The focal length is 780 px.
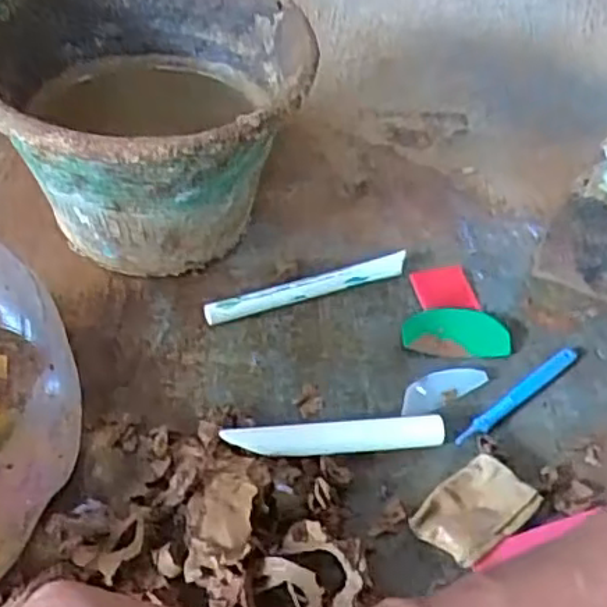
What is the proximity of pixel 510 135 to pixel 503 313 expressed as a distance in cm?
27.1

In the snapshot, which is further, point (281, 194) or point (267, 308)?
point (281, 194)

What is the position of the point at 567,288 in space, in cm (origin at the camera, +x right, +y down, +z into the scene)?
(21.3, -1.1, 64.6)

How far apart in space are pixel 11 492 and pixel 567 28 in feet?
2.714

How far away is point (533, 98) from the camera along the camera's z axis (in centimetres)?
86.6

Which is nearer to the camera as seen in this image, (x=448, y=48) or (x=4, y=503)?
(x=4, y=503)

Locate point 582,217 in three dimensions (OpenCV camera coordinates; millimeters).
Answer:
(218, -67, 628)

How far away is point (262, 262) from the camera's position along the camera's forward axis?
65.6 cm

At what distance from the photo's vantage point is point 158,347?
0.597 meters

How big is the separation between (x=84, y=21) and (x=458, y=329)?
1.346 feet

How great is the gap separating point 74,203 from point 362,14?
20.51 inches

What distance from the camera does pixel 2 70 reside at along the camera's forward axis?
612 millimetres

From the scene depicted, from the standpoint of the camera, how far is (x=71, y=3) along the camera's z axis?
2.181ft

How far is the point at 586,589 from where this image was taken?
10.77 inches

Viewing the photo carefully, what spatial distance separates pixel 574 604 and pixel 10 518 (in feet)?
0.929

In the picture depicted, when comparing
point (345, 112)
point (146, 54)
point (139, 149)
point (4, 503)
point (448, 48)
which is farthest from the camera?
point (448, 48)

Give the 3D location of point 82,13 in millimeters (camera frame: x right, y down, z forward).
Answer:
(-189, -248, 670)

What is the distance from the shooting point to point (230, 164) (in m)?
0.545

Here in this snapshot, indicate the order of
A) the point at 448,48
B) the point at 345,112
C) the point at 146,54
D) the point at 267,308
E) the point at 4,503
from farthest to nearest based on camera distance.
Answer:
the point at 448,48 > the point at 345,112 > the point at 146,54 > the point at 267,308 > the point at 4,503

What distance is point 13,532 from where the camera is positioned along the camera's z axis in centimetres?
41.3

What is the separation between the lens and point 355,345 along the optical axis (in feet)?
1.993

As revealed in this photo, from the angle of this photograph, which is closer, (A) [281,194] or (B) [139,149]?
(B) [139,149]

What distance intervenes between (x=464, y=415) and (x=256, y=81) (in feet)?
1.077
